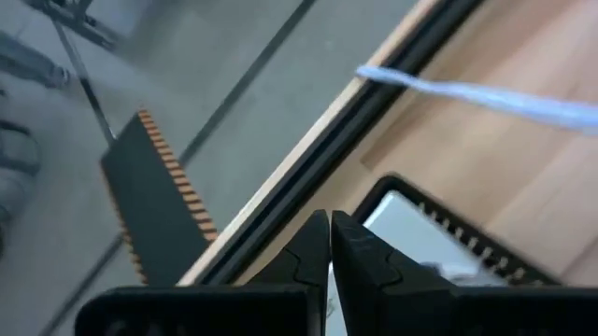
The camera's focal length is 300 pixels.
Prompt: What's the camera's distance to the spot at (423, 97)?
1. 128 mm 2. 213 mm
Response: 2

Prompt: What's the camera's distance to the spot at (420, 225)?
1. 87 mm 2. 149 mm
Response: 2

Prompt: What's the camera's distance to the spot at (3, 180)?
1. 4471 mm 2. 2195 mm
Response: 2

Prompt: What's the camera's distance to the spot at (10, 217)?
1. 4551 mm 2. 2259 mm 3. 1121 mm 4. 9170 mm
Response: 2

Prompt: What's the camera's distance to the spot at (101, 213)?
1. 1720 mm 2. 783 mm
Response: 1

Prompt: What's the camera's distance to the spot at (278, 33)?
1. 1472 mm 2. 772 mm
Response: 1

